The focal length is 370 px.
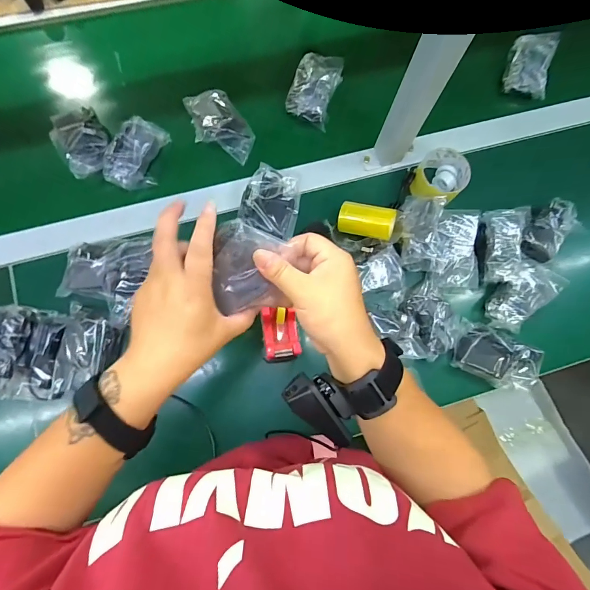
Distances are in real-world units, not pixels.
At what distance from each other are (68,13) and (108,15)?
2.79 inches

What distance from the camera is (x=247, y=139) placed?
644 mm

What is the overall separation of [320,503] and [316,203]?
1.559 ft

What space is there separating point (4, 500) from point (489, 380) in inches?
23.72

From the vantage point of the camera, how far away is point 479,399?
102.3 cm

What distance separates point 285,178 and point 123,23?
454 mm

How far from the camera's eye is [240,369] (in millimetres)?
668

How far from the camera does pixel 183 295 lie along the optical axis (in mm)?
289

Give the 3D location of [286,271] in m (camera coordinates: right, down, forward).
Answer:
(-0.007, -0.018, 0.293)

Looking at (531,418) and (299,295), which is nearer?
(299,295)

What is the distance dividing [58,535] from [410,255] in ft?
1.73

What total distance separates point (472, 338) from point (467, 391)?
0.09 metres

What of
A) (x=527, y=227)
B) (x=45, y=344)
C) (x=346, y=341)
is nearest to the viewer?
(x=346, y=341)

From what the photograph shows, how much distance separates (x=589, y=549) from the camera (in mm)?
926

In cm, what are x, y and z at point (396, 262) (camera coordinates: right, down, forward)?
(16.0, -5.2, 58.5)

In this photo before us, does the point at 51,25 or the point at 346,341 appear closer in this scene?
the point at 346,341

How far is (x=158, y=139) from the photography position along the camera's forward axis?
62.8 centimetres

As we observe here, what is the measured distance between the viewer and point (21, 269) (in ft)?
1.96

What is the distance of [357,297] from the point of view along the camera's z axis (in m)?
0.29

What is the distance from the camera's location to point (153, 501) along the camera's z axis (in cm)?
24.7

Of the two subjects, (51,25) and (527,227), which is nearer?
(527,227)

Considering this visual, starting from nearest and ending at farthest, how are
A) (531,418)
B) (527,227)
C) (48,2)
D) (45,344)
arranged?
(45,344) < (527,227) < (48,2) < (531,418)

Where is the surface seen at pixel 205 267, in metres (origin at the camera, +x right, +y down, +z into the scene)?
(-0.070, -0.021, 0.290)
